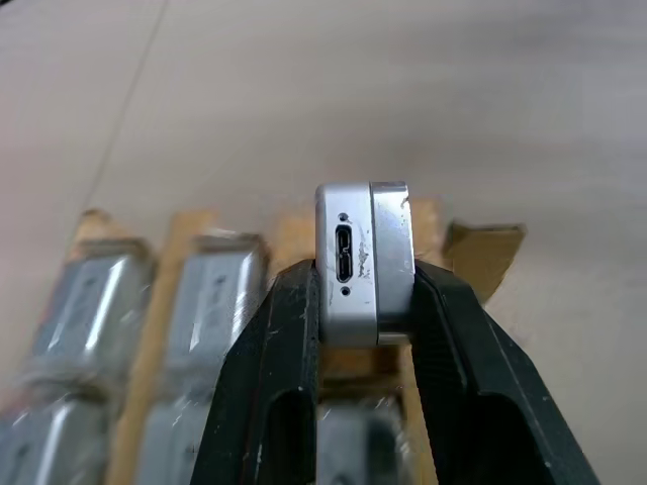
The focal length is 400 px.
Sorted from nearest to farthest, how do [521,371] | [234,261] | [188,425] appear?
[521,371] → [188,425] → [234,261]

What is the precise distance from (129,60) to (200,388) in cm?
26.5

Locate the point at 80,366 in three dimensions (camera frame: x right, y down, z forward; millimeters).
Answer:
(-77, 38, 126)

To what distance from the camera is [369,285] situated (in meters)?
0.087

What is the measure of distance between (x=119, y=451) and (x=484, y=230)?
13.2 centimetres

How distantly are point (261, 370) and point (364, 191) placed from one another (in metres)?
0.049

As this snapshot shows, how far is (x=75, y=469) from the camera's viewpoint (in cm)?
11.5

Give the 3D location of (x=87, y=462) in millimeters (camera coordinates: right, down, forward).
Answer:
(-70, 64, 118)

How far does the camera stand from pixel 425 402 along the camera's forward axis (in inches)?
3.03

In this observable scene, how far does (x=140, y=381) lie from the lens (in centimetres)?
12.6

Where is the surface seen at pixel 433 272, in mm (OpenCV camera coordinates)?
(24, 6, 88)

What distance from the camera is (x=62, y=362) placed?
0.126 meters

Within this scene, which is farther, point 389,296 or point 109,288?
point 109,288

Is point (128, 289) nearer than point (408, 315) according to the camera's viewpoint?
No

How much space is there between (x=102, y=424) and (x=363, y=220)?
10.5 cm

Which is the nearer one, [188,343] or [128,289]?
[188,343]

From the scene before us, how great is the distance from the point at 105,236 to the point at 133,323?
40 mm

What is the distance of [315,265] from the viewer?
0.306ft

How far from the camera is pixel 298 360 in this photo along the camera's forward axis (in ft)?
0.209

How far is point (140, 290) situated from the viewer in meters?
0.149

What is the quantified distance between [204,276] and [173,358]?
1.10 inches

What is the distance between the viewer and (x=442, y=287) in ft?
0.257

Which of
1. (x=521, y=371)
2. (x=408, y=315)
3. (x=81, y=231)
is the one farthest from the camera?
(x=81, y=231)
